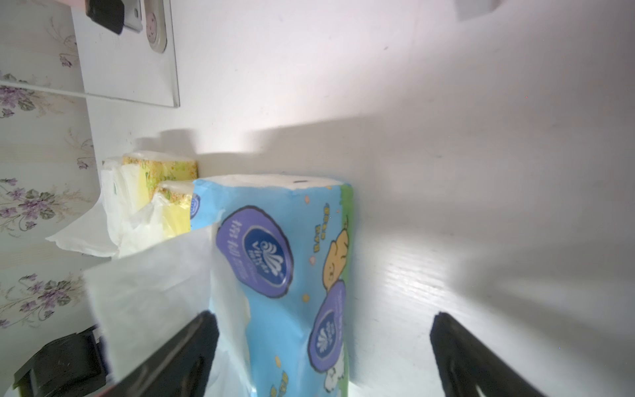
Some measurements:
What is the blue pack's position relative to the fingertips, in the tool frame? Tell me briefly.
It needs 1.0 cm left, 2.5 cm up and 1.6 cm forward.
